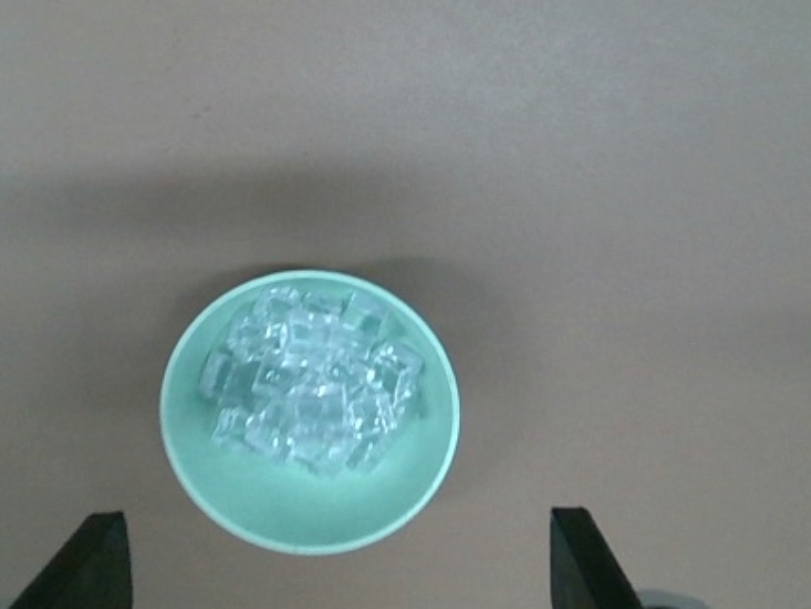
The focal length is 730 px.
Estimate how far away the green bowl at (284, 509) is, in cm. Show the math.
Real span ~ 13.5 cm
Edge pixels: (161, 412), (458, 412)
Span in pixels = 458 - 161 = 297 px
Distance from the camera = focal length * real span / span in pixels = 730 * 13.5 / 297 = 33.2 cm
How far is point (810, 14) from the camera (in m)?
0.351
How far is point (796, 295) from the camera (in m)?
0.376
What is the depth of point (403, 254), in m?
0.371
